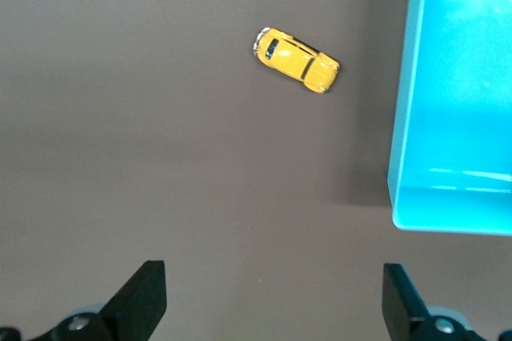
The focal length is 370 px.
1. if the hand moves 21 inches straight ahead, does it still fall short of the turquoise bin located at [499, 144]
no
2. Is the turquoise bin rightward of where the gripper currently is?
yes
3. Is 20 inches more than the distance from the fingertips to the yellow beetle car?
yes
